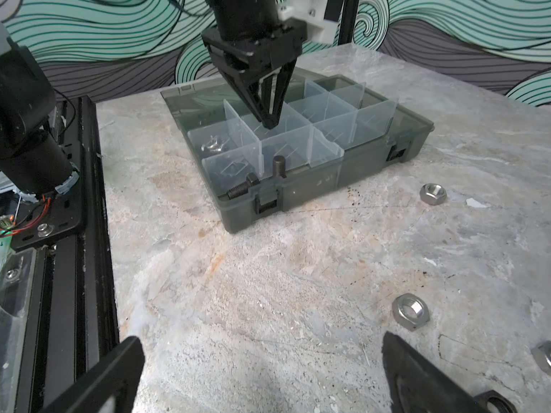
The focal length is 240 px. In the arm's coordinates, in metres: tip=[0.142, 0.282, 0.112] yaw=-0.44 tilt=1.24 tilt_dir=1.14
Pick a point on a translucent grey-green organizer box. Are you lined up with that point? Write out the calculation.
Translucent grey-green organizer box: at (315, 186)
Going straight down, the gripper lands at: (260, 400)
Offset right in the image ≈ 0.067 m
Offset up in the image ≈ 0.187 m
Image right, in the arm's axes = (cos(yaw), sin(yaw)) = (cos(-0.44), sin(-0.44)) = (0.905, -0.426)
Image up, in the arm's axes = (-sin(yaw), cos(yaw)) = (0.426, 0.905)
Move = offset right × image right + offset up × image up = 0.067 × (0.905, -0.426) + 0.187 × (0.426, 0.905) = (0.140, 0.141) m
Goal = tip + move = (0.142, 0.282) + (0.140, 0.141) = (0.282, 0.423) m
Distance to move = √(0.140² + 0.141²) = 0.199 m
Lined up (within 0.02 m)? 0.199 ≥ 0.02, so no
